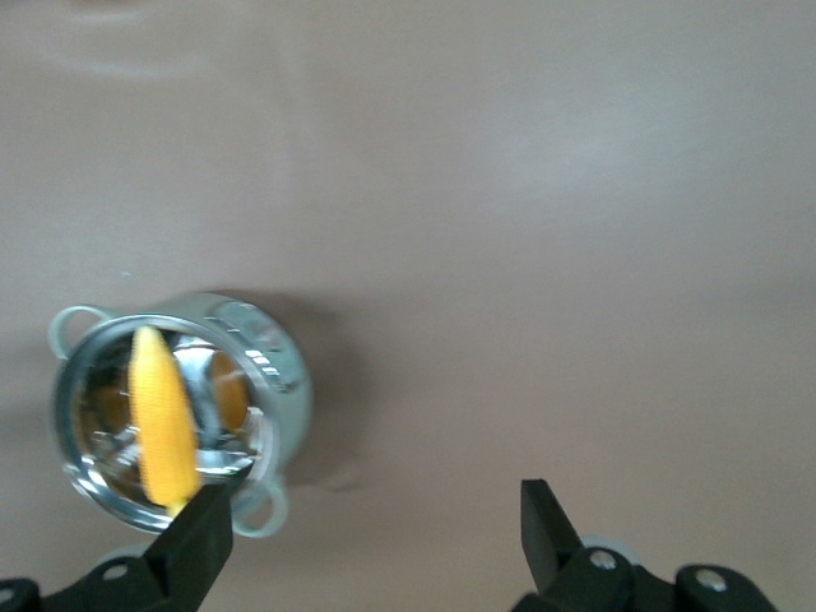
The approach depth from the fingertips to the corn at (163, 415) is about 0.305 meters.
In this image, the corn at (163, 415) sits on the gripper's left.
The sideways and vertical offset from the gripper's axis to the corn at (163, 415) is 0.226 meters left and 0.079 meters down.
